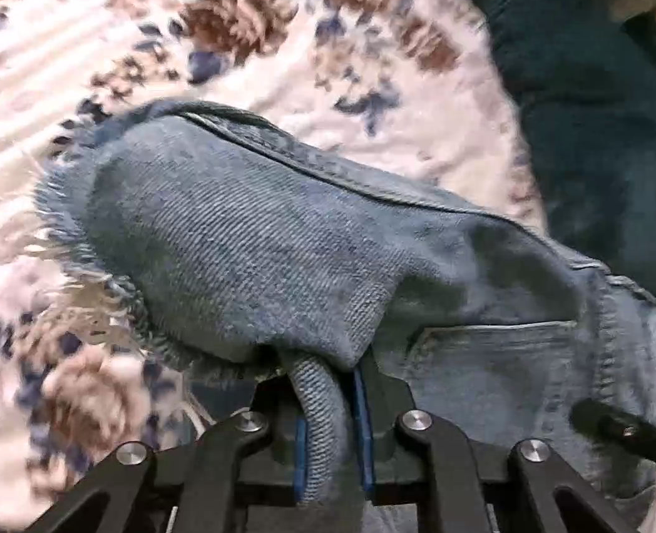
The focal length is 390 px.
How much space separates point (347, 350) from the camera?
0.329 ft

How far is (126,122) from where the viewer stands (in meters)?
0.108

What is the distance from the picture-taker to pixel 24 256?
0.282m

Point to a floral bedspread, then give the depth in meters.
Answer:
(137, 9), 0.386 meters

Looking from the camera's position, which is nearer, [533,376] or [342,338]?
[342,338]

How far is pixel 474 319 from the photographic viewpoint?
0.169 metres

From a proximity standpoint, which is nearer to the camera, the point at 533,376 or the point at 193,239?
the point at 193,239

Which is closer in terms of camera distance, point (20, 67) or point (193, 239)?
point (193, 239)

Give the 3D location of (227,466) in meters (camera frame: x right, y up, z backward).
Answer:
(-0.019, -0.037, -0.063)

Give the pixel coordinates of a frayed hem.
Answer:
[74,220]

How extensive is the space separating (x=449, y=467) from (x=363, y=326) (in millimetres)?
51

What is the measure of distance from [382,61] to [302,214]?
504mm

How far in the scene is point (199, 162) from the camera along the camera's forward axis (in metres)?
0.096

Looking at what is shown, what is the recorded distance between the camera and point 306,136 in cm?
43.3

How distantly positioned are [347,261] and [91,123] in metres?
0.374

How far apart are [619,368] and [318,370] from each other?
197mm

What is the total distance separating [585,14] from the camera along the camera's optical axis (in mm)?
572

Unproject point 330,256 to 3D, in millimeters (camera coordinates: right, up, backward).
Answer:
(1, 3, -112)

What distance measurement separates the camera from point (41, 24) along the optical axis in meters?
0.327
